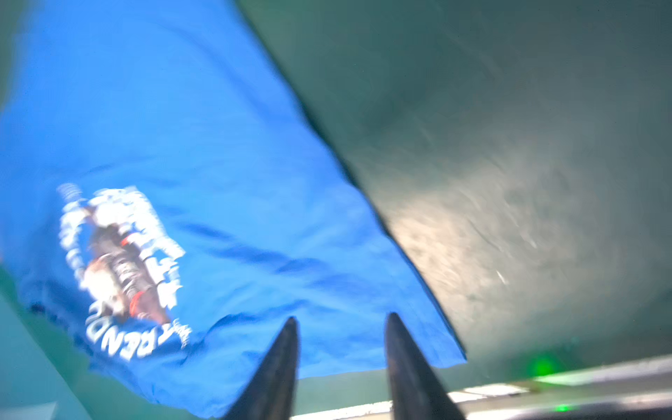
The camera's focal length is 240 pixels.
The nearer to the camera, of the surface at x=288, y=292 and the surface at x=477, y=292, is the surface at x=477, y=292.
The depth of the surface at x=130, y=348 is 332 mm.
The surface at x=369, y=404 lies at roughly 231 mm from the camera.
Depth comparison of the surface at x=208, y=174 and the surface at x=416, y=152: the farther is the surface at x=208, y=174.
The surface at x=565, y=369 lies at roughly 158 mm from the camera.
